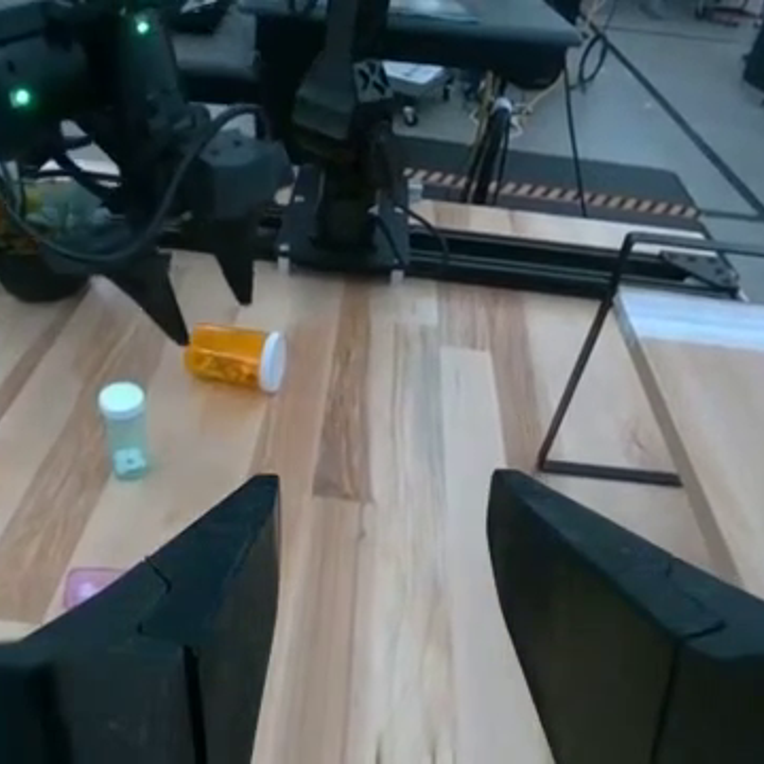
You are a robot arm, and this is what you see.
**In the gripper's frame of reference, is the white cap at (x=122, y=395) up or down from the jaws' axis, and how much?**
96 mm down.

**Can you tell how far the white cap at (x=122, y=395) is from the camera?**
Approximately 414 mm.

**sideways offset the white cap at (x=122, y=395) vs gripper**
132 mm to the left.

